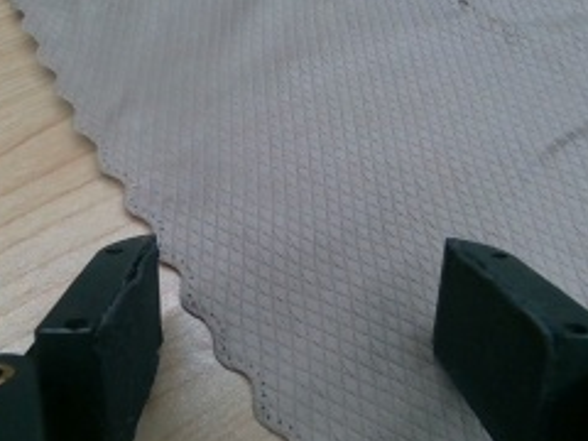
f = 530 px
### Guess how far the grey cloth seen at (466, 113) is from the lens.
About 5.8 inches.

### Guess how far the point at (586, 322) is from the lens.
About 2.8 inches.

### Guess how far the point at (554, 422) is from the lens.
About 2.7 inches.

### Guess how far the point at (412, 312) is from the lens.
About 4.4 inches.

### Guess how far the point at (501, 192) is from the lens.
About 5.2 inches.

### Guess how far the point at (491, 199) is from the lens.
About 5.2 inches.

